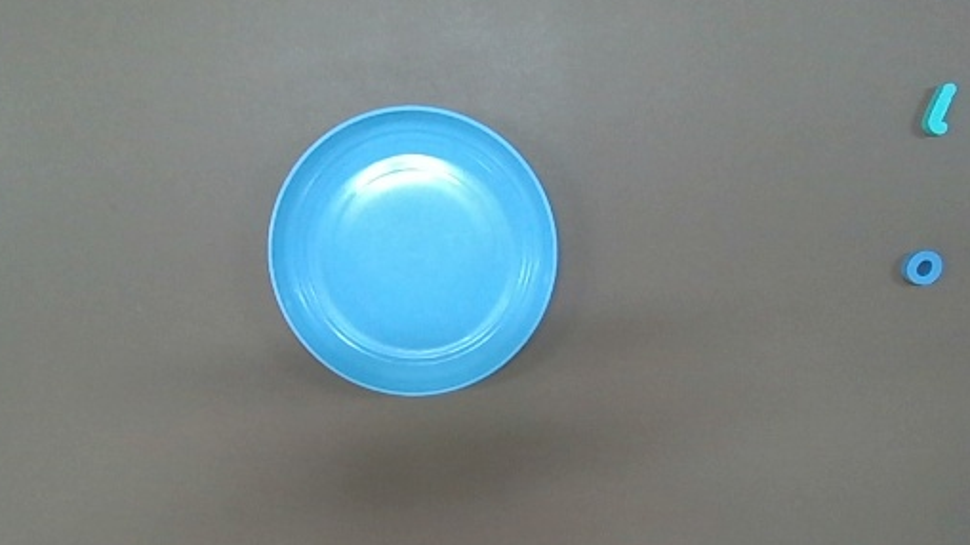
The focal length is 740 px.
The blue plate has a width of 0.196 metres.
